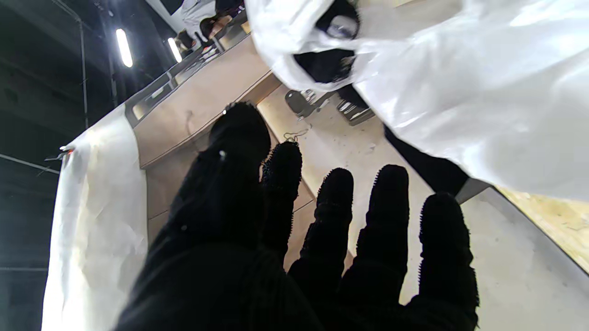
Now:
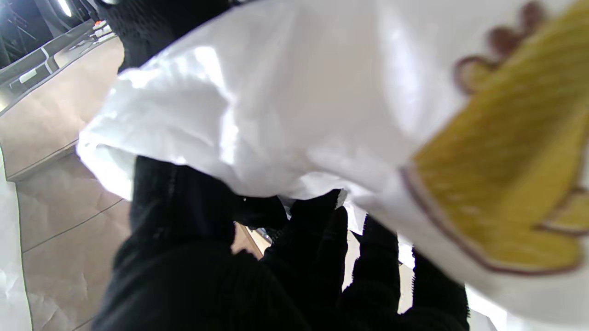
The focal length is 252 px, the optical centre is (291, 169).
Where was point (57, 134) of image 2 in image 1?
[174, 134]
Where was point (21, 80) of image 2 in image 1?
[152, 96]
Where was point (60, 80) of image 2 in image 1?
[178, 94]
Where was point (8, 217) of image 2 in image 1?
[140, 194]
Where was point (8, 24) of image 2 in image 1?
[139, 70]
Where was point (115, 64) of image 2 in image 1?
[217, 77]
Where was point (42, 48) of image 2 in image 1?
[167, 72]
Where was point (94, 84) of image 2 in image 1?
[201, 94]
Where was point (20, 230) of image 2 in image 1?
[147, 204]
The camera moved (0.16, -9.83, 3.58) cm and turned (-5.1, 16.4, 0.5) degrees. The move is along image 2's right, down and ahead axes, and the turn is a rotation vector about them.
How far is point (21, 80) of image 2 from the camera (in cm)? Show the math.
Same point in image 1: (152, 96)
Lens distortion: too large to triangulate
Depth ≈ 74.1 cm
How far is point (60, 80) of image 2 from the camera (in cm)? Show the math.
Same point in image 1: (178, 94)
Lens distortion: small
With the camera's turn undone = (178, 94) rotated by (5.1, -16.4, -0.5) degrees = (68, 52)
Shift in y = 52 - 80 = -28 px
Pixels from centre = 52 - 169 = -117 px
Depth = (focal length · move down - pixels from centre · move ahead) / shift = (252 · (-9.83) - (-117) · 3.58) / (-28) = (-2477.16 - (-418.86)) / (-28) = -2058.3 / (-28) = 73.5 cm
